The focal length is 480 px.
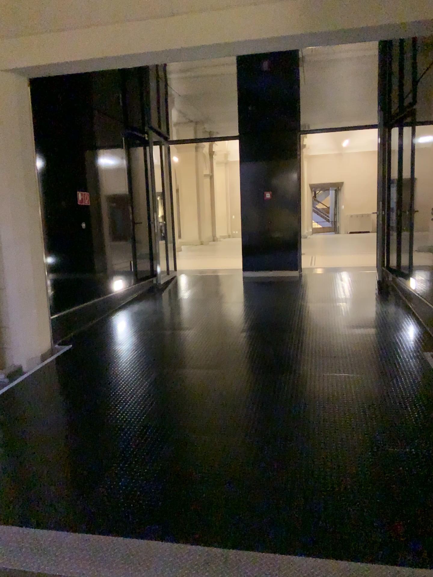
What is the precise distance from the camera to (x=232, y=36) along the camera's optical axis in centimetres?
412

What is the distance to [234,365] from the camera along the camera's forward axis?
432 cm

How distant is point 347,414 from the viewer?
3297 millimetres

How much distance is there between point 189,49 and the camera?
424 centimetres

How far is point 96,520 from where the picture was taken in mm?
2369

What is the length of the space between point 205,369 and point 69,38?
3.19 meters

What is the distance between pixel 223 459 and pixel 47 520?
1005 mm

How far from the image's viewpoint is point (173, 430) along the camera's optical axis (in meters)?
3.22

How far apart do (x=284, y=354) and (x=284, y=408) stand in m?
1.07

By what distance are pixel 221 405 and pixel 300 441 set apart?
2.52 feet

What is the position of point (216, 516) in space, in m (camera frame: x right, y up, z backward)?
(0.00, -1.14, -2.34)

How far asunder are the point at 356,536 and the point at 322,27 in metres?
3.72

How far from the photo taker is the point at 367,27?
390 centimetres

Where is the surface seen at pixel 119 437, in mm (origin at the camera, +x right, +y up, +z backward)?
(-632, -1021, -3158)

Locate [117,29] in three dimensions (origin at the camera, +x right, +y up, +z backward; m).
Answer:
(-0.88, 2.26, -4.29)

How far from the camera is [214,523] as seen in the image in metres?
2.30

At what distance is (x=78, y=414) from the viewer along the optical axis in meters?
3.52
